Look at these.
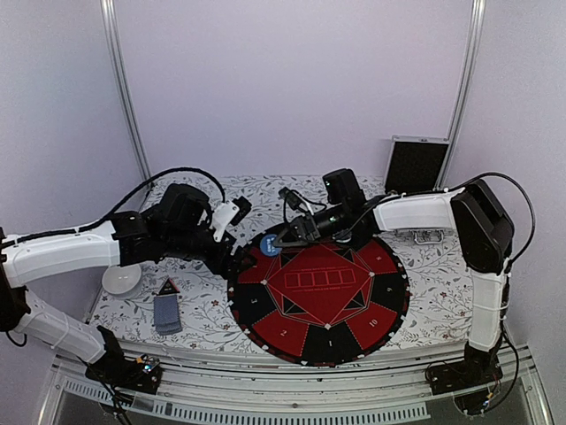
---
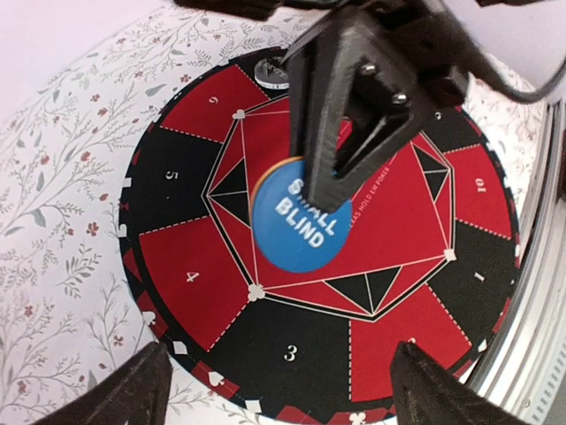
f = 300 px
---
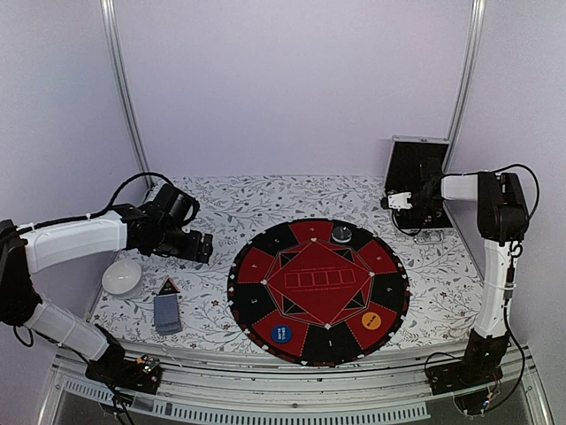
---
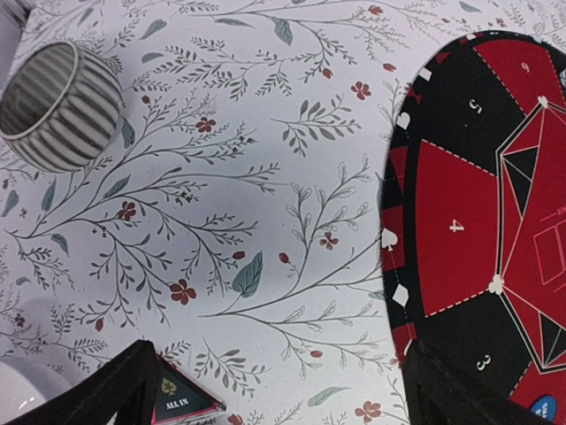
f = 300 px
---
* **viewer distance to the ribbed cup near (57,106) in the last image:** 5.8 inches
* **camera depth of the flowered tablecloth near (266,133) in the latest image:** 8.7 inches
